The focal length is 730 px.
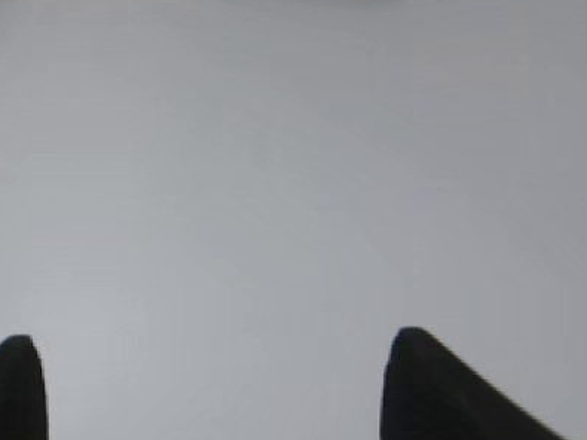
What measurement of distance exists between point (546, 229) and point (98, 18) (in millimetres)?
299

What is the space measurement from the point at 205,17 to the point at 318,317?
0.721 ft

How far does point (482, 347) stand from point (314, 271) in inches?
3.57

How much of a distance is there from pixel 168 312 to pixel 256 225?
0.069 meters

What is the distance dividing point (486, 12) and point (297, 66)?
0.442 feet

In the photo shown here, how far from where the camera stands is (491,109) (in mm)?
455

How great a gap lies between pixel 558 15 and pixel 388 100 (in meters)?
0.139

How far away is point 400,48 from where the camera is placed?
47.5cm

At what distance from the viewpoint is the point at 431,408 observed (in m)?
0.100

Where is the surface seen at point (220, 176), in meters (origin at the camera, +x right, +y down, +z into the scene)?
(-0.041, -0.025, 0.410)

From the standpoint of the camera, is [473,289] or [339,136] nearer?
[473,289]

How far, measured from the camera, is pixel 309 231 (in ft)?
1.301

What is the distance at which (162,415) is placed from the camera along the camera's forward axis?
1.102 feet

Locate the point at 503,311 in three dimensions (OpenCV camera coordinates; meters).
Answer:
(0.106, 0.047, 0.384)

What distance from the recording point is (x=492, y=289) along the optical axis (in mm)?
390

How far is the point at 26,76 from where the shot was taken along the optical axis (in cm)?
43.4

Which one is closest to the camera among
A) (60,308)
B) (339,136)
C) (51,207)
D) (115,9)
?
(60,308)

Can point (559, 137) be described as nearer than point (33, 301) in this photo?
No

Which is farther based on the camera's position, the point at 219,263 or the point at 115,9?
the point at 115,9

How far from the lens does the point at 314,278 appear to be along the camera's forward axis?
38.2 cm

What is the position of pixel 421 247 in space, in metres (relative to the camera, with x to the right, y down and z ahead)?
(0.068, 0.015, 0.398)

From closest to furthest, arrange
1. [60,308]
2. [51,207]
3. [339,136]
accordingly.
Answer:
[60,308], [51,207], [339,136]

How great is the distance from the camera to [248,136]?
16.79 inches
